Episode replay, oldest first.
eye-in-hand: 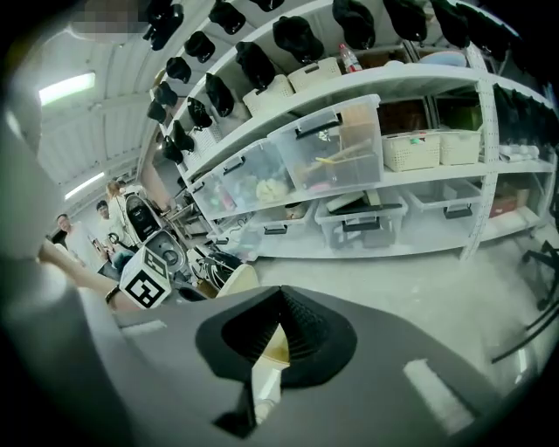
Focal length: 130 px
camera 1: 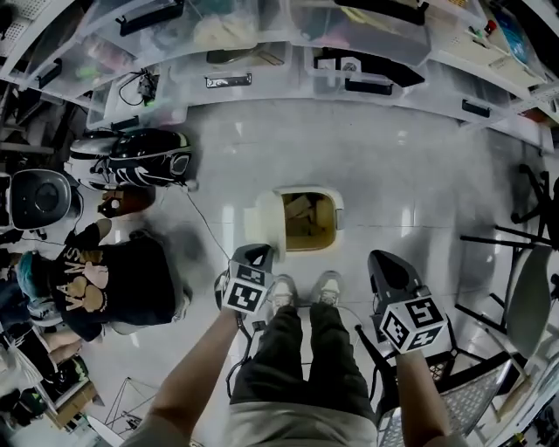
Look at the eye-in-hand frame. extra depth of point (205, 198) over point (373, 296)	311 mm
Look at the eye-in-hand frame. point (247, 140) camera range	658 mm
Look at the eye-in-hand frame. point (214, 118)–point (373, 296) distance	1391 mm
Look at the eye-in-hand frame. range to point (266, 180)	637 mm
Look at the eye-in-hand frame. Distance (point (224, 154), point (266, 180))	402 mm
